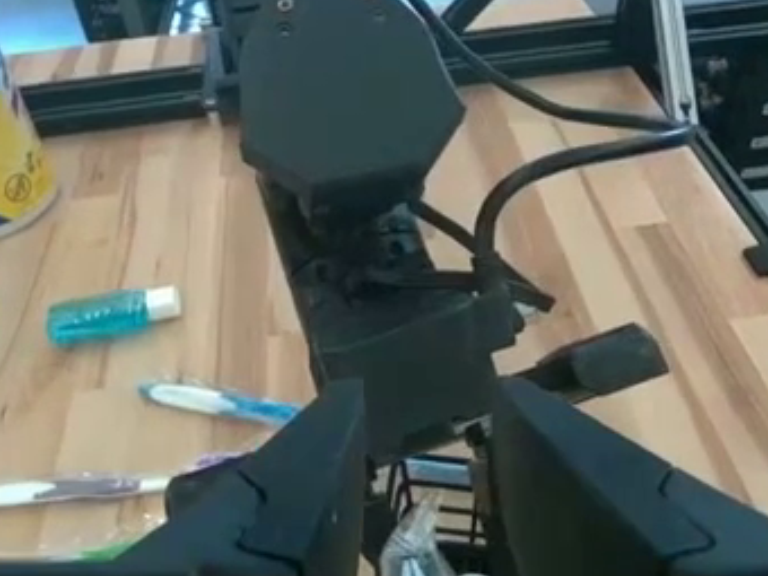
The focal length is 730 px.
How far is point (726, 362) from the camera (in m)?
0.463
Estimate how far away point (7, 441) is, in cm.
46.1
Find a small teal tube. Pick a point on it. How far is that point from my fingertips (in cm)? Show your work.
Where the fingertips would meet: at (436, 397), depth ≈ 11.0 cm
Small teal tube: at (105, 317), depth ≈ 51.1 cm
Forward = object depth − fingertip depth = 51.1 − 11.0 = 40.1 cm
Right of the fingertips ≈ -19.4 cm
Down from the fingertips ≈ 1.5 cm
Total distance = √(forward² + right² + down²) = √(40.1² + (-19.4)² + 1.5²) = 44.6 cm
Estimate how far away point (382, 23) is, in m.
0.212
